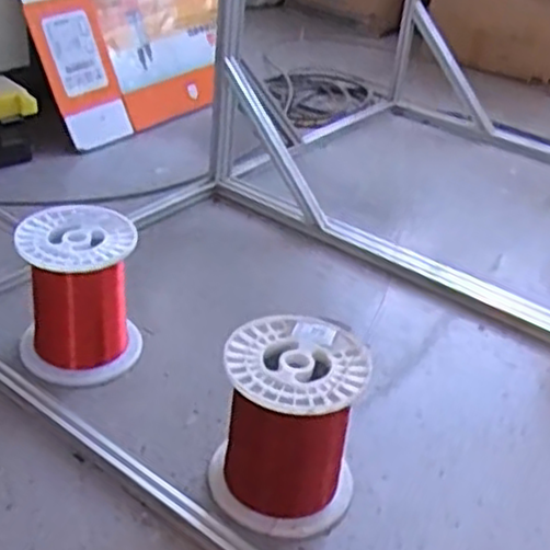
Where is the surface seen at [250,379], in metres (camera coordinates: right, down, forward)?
(-0.032, 0.136, 1.047)

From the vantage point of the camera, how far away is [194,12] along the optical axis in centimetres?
240.2

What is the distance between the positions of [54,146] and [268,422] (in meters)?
1.201

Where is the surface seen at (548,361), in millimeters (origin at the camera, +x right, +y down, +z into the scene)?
(504, 160, 1537)

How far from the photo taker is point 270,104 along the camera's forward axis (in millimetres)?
2034

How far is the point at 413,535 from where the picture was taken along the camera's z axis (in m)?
1.144

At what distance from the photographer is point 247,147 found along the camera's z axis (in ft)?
6.281

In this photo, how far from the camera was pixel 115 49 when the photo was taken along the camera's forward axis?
217.1cm

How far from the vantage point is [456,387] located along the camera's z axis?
1434mm

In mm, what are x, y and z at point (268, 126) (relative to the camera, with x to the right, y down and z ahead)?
(-15, -340, 1868)

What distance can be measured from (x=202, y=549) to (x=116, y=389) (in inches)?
14.01

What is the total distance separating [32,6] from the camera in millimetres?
1921

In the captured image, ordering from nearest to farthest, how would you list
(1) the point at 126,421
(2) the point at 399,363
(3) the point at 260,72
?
(1) the point at 126,421 < (2) the point at 399,363 < (3) the point at 260,72

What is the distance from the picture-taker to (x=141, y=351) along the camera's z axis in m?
1.423

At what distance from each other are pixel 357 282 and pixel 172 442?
57.8cm

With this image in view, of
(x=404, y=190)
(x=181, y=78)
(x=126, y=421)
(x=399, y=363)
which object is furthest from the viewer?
(x=181, y=78)

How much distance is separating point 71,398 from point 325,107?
1.401 metres

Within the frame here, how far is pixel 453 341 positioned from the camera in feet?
5.066

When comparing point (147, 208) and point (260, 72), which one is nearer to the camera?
point (147, 208)

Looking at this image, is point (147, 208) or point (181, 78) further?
point (181, 78)

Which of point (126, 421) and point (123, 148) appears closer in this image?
point (126, 421)

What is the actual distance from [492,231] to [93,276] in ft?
3.296

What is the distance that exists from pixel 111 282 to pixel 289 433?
41.0cm
